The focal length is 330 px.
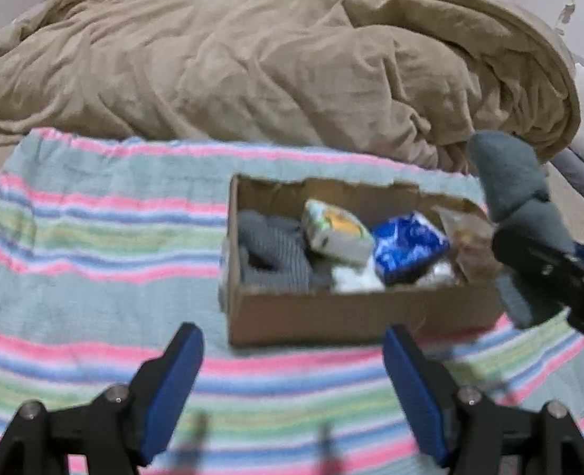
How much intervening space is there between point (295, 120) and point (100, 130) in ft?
0.905

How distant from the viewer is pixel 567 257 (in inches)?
4.34

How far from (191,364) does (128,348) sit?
11.4 cm

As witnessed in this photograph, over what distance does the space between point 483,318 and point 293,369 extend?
177mm

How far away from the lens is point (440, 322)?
0.233m

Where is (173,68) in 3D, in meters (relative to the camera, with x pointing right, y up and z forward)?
(-0.166, 0.241, 0.393)

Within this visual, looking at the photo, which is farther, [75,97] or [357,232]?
[75,97]

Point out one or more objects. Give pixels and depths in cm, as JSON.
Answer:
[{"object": "grey knitwear", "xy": [272, 251], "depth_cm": 24.6}, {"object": "cardboard box", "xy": [325, 314], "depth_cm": 19.6}, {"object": "striped blanket", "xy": [82, 277], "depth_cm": 24.2}]

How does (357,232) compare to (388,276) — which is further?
(388,276)

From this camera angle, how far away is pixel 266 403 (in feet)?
0.623

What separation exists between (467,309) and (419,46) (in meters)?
0.409

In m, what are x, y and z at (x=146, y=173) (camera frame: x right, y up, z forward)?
(-0.161, 0.072, 0.328)

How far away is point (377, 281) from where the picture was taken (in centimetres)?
24.2

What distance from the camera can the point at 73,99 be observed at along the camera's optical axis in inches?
13.96

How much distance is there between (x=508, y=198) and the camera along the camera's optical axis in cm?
14.2

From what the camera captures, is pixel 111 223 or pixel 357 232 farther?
pixel 111 223

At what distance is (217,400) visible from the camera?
0.601 ft

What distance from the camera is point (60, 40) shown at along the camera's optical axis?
1.156 feet
